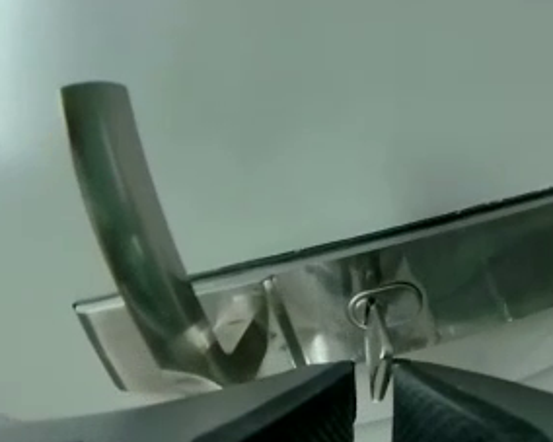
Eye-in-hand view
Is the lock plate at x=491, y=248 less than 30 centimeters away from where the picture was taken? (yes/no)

yes

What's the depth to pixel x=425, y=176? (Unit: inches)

about 5.1 inches

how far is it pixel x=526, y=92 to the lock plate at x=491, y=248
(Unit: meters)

about 0.085 meters

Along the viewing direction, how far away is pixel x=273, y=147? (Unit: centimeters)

about 14.3 centimeters

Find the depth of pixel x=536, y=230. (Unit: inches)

about 4.6 inches

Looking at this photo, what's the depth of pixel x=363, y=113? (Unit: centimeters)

about 12.9 centimeters

